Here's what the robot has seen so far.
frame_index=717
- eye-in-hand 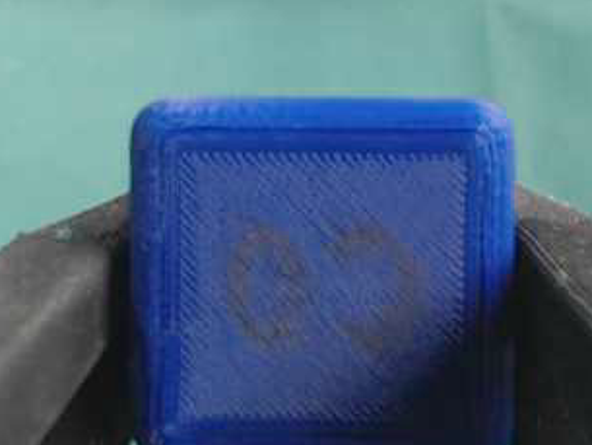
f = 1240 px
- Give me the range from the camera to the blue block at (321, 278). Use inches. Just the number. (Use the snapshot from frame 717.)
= 5.4
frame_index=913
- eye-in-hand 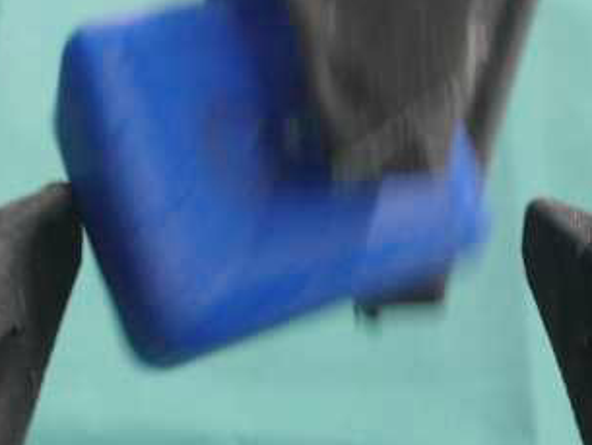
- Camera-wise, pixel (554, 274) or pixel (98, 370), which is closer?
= pixel (554, 274)
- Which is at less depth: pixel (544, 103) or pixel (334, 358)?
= pixel (334, 358)
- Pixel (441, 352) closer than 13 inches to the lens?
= no
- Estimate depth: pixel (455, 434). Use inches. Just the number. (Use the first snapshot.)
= 5.5
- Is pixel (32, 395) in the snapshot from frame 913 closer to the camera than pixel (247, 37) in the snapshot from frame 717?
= yes
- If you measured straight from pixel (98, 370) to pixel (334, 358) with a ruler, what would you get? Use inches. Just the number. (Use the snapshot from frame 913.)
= 3.4
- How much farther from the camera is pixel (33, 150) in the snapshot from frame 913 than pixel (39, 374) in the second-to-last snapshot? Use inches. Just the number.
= 15.9
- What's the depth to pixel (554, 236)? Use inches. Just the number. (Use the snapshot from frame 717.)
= 5.5
